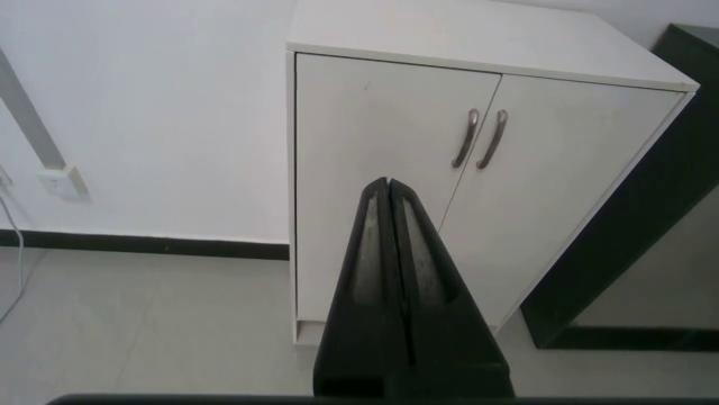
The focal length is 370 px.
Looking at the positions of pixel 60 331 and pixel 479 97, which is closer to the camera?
pixel 479 97

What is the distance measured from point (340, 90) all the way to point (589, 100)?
22.6cm

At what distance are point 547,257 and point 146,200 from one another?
66.6 cm

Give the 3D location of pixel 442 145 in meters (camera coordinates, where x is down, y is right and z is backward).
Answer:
(-0.059, 0.081, -0.358)

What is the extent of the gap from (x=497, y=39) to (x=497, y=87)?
0.191 feet

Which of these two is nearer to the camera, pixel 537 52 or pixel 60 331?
pixel 537 52

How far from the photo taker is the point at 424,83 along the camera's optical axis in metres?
0.311

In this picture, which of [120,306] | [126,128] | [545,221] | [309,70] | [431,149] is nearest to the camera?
[309,70]

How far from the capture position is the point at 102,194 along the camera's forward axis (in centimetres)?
65.3

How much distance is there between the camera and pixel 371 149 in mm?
354

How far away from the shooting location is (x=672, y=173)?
0.459 metres

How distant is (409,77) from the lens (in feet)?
1.001

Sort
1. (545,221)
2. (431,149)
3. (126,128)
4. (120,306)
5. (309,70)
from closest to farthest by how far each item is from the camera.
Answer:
(309,70) < (431,149) < (545,221) < (126,128) < (120,306)

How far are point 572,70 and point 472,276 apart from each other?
30.2cm

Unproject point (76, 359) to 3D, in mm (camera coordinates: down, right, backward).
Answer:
(257, -472, -615)

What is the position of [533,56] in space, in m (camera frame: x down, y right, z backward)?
(-0.133, 0.156, -0.327)

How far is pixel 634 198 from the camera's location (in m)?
0.512

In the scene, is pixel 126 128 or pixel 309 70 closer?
pixel 309 70

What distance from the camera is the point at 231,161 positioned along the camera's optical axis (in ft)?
1.997

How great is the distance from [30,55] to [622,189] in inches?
32.86

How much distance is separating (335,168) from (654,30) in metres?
0.480

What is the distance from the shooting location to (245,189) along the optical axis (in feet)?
2.143

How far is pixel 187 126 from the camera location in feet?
1.843
